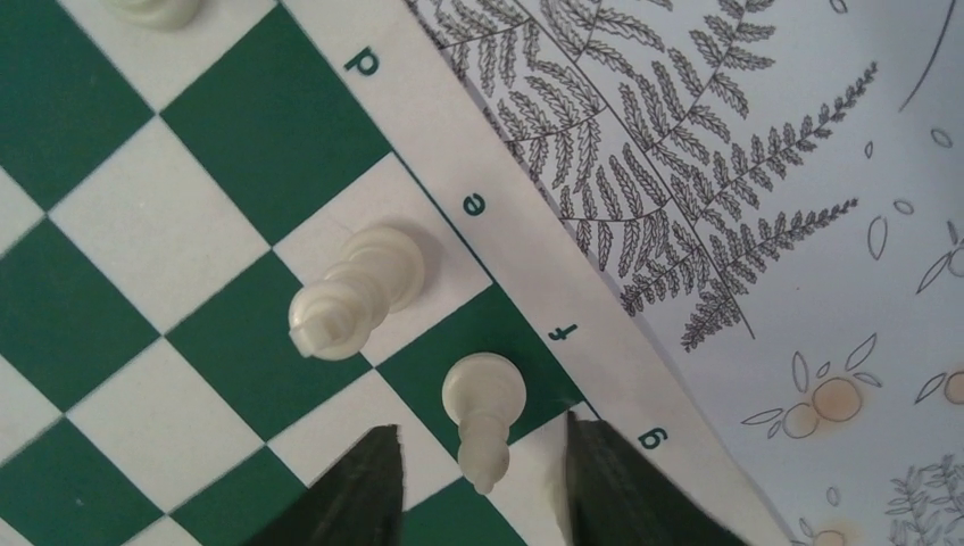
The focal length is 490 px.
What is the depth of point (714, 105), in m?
0.104
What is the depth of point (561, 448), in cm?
12.4
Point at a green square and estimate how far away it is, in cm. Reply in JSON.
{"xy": [269, 120], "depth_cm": 10.6}
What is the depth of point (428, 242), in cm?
11.1
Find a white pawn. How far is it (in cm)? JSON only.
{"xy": [483, 387], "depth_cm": 11.0}
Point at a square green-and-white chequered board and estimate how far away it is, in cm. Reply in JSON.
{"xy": [199, 159], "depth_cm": 10.8}
